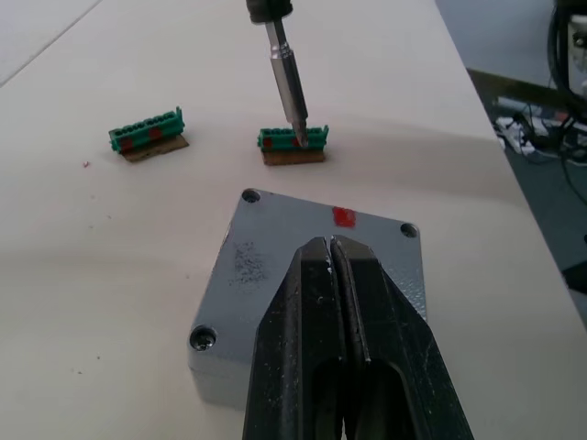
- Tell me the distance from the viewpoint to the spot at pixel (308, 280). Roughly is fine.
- 7 cm
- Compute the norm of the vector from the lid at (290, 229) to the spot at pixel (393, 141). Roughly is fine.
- 16 cm
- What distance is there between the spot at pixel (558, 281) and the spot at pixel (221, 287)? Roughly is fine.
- 19 cm
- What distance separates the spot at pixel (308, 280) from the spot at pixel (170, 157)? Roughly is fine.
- 17 cm
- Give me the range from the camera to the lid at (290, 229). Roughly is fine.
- 13 cm
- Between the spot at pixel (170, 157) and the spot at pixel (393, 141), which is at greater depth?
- The spot at pixel (393, 141)
